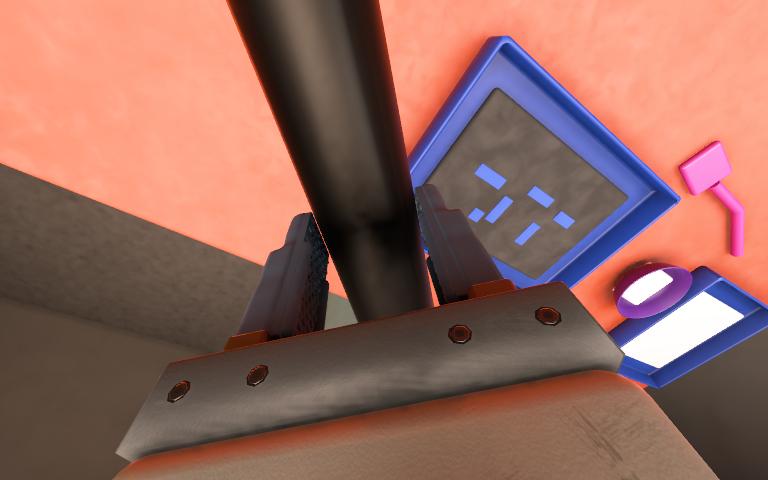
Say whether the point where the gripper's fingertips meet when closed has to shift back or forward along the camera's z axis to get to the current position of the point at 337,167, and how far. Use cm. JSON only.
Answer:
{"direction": "back", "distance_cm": 3.9}

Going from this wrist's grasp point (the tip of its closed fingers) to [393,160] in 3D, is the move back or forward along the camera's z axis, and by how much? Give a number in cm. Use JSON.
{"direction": "back", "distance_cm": 3.2}

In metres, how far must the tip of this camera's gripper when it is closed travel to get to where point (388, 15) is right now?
0.382

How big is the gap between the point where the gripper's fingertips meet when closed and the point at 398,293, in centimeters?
4.0

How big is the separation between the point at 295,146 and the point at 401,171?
4.4 cm

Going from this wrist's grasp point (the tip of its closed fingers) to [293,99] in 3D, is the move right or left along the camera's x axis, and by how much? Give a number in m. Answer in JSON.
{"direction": "left", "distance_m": 0.023}

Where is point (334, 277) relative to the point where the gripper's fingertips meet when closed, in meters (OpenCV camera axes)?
(-0.100, 0.091, 0.491)

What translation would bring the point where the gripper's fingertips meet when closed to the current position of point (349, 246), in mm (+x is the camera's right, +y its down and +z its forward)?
(-8, 12, -16)

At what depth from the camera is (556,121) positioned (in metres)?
0.486

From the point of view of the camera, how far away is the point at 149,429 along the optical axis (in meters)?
0.058

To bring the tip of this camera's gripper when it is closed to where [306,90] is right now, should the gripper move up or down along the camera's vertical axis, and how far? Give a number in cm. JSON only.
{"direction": "up", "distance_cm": 4.1}

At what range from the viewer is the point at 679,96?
19.05 inches

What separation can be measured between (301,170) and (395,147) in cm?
4.0

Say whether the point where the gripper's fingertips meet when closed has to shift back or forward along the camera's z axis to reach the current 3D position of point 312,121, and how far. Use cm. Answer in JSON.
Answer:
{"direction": "back", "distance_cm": 4.8}

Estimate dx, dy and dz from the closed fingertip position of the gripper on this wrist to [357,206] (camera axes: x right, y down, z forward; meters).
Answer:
(-0.003, -0.005, -0.030)

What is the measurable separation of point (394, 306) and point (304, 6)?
13.0 centimetres

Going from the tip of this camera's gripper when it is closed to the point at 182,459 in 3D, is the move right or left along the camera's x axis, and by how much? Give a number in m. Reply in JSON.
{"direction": "left", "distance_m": 0.027}

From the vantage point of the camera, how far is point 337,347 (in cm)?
6.4

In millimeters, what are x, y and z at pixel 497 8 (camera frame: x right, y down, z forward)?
(154, -315, 402)

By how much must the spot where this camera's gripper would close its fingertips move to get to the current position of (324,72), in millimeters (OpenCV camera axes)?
(-12, -45, -57)
